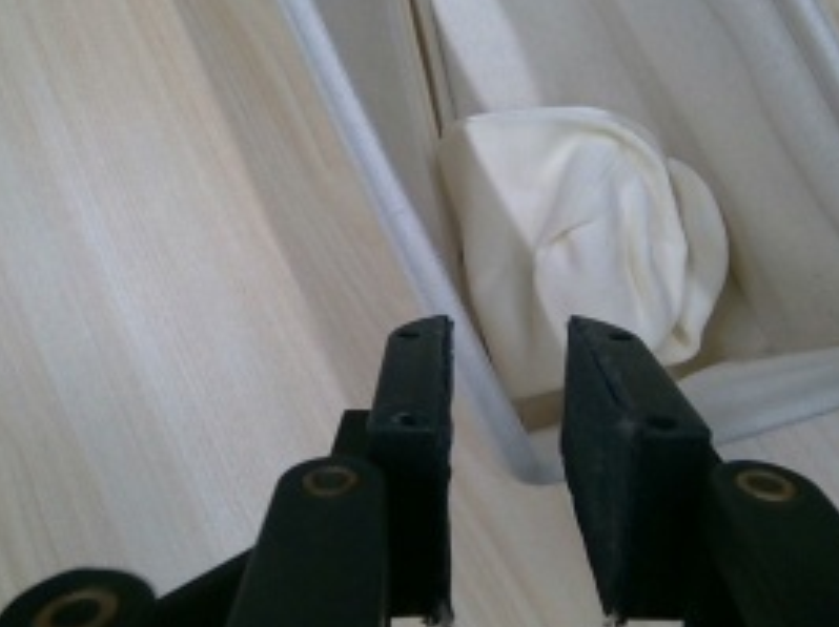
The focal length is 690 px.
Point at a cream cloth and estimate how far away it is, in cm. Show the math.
Pixel: (588, 215)
Opposite edges: (466, 265), (714, 206)
Size in the image = sqrt((714 - 466)**2 + (265 - 206)**2) = 255 px
True size ~ 7.6 cm
Depth = focal length * true size / size in the image = 690 * 7.6 / 255 = 20.6 cm
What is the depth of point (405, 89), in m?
0.242
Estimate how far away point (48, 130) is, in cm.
25.6
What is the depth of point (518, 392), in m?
0.198
